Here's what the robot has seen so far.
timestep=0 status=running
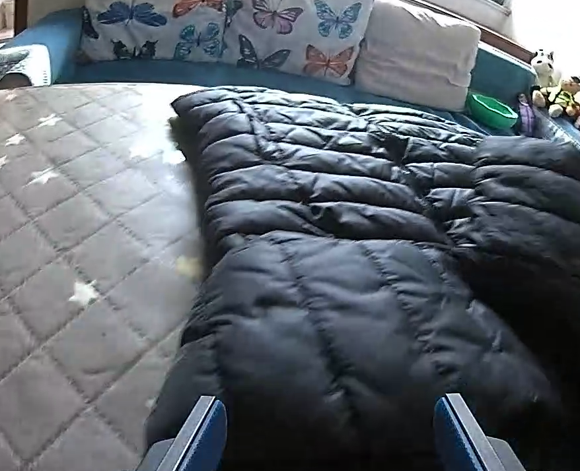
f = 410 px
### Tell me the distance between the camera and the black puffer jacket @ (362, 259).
21.6 centimetres.

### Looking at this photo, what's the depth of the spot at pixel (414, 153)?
41.0 centimetres.

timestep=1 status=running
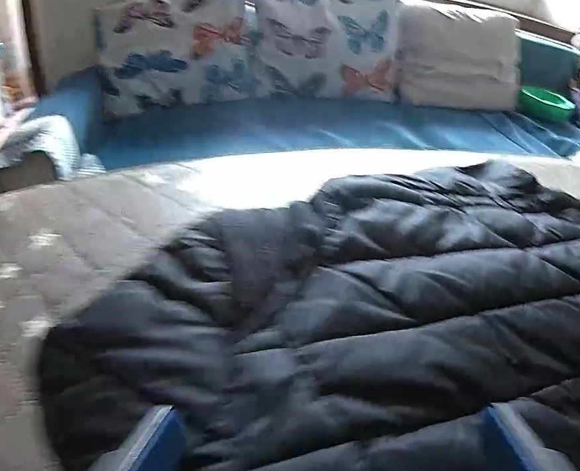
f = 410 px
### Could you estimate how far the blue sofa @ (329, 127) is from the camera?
134.4 centimetres.

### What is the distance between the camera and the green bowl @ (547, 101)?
159.7 centimetres.

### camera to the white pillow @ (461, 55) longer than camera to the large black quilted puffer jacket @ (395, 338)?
Yes.

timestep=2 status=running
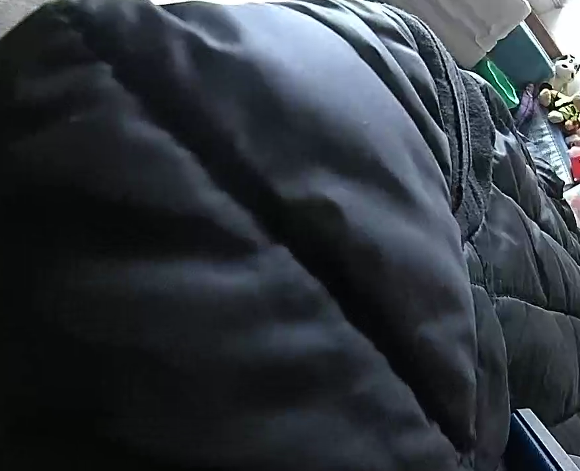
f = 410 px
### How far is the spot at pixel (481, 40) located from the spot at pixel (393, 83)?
185.8 centimetres.

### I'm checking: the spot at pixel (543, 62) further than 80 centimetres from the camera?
Yes.

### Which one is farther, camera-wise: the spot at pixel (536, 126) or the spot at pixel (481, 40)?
The spot at pixel (536, 126).

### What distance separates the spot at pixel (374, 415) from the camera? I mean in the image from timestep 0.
14.4 centimetres.

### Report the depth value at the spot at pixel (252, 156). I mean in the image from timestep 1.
46.0 centimetres.

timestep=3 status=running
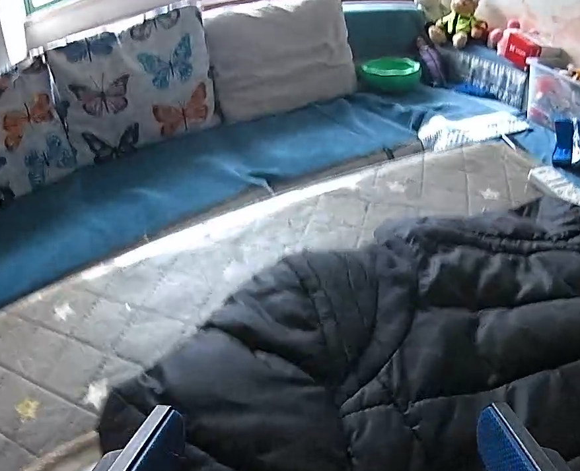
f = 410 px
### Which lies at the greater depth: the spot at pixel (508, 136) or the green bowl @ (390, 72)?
The green bowl @ (390, 72).

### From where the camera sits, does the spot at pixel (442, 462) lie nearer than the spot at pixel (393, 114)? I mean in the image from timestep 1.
Yes.

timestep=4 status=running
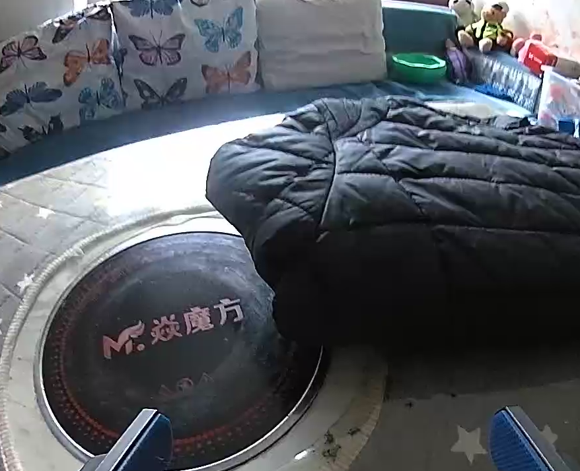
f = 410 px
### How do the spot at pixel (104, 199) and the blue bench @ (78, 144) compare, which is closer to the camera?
The spot at pixel (104, 199).

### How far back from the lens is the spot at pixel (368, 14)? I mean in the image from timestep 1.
142.4 centimetres.

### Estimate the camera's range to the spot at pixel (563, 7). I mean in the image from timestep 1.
176.8 centimetres.

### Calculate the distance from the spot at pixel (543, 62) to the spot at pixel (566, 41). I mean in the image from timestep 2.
48.6 centimetres.

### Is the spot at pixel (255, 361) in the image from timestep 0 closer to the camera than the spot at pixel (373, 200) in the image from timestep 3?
Yes.

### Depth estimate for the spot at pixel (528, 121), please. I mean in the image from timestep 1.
150.5 centimetres.

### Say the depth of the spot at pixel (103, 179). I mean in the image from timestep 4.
33.4 centimetres.

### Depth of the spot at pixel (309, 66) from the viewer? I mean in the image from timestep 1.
148.9 centimetres.

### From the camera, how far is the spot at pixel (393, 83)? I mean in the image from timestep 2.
8.0 centimetres.

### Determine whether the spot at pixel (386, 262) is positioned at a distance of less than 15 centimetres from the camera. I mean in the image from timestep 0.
No.

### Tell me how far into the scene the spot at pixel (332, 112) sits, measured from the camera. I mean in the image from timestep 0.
43.8 centimetres.

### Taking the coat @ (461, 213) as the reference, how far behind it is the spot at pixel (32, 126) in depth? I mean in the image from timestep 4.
108.0 centimetres.

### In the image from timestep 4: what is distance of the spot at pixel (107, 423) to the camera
15.8 centimetres.

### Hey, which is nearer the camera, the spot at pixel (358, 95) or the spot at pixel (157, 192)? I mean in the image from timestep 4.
The spot at pixel (157, 192).

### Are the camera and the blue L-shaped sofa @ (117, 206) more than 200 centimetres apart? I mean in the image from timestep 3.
No.

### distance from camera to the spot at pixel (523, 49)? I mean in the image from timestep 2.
162.7 centimetres.

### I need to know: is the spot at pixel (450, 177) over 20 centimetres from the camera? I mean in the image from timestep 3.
Yes.

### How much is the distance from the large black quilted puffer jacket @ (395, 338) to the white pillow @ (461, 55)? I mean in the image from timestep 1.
171.7 centimetres.

